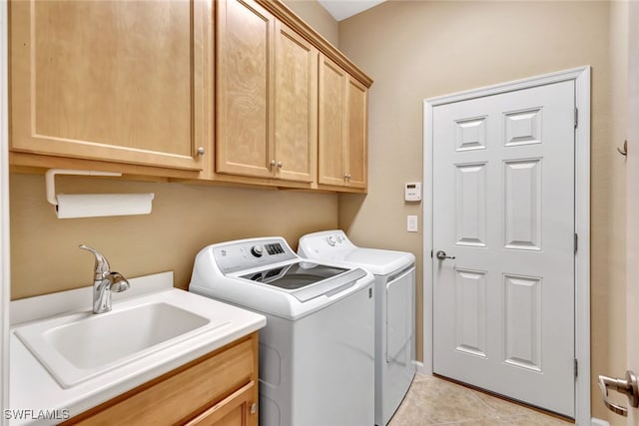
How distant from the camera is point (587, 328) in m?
1.77

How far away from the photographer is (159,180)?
133 centimetres

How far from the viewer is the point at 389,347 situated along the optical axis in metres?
1.78

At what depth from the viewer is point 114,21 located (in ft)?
3.10

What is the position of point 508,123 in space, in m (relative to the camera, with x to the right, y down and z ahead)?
(1.24, -0.59, 1.98)

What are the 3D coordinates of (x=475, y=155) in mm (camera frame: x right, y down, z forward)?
(1082, -401, 2088)

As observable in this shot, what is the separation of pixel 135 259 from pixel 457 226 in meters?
2.00

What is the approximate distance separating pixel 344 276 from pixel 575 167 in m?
1.54

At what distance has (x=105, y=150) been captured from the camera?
928mm

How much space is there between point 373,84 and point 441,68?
21.3 inches

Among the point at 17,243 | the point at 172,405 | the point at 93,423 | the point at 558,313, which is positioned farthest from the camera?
the point at 558,313

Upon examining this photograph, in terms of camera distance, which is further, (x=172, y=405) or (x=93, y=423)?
(x=172, y=405)

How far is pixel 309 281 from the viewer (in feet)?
4.69

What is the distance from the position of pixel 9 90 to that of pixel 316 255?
1641 mm

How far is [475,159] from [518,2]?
102 cm

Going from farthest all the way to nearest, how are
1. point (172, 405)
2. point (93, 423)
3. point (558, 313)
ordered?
point (558, 313) → point (172, 405) → point (93, 423)

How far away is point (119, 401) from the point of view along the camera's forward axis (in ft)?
2.37

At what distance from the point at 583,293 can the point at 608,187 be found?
0.63m

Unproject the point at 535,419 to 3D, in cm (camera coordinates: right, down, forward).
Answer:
(132, 127, 185)

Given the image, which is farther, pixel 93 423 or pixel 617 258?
pixel 617 258

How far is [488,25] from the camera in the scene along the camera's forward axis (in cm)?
205

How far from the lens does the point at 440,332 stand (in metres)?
2.24

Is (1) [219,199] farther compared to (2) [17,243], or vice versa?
(1) [219,199]
